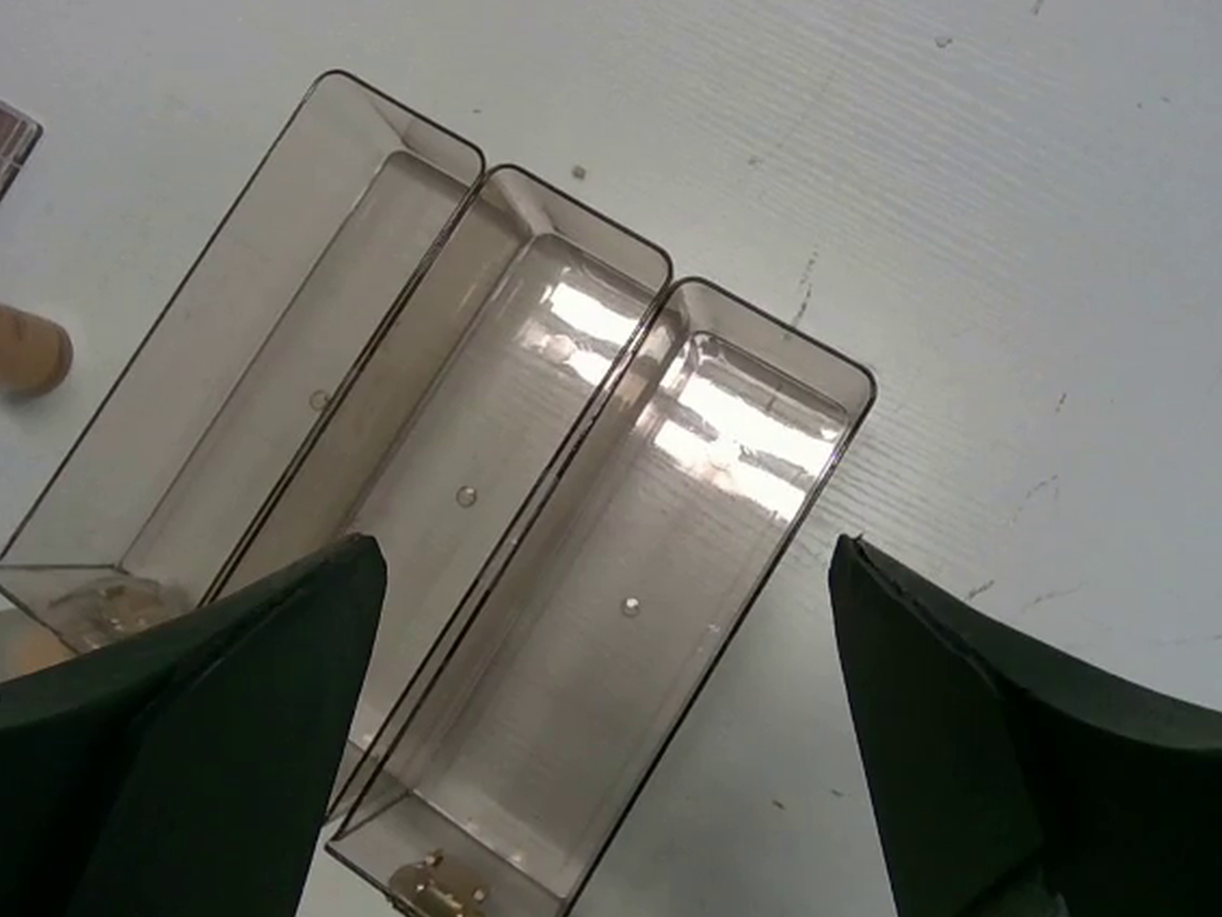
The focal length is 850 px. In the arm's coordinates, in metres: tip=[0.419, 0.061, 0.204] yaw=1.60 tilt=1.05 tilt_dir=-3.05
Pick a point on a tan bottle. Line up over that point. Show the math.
Tan bottle: pixel (14, 351)
Going straight down, the gripper lands at: (681, 582)
Offset right in the picture ≈ -0.279 m
Offset up in the picture ≈ 0.094 m
Picture right, in the arm's axes = (cos(yaw), sin(yaw)) = (cos(1.60), sin(1.60)) = (-0.029, 1.000)
Picture up, in the arm's axes = (-sin(yaw), cos(yaw)) = (-1.000, -0.029)
Move = offset right × picture right + offset up × picture up = -0.279 × (-0.029, 1.000) + 0.094 × (-1.000, -0.029) = (-0.086, -0.282) m
New position = tip + move = (0.419, 0.061) + (-0.086, -0.282) = (0.333, -0.221) m
Length of the move = √((-0.086)² + (-0.282)²) = 0.295 m
Lined up to begin with (within 0.02 m)? 0.295 ≥ 0.02, so no
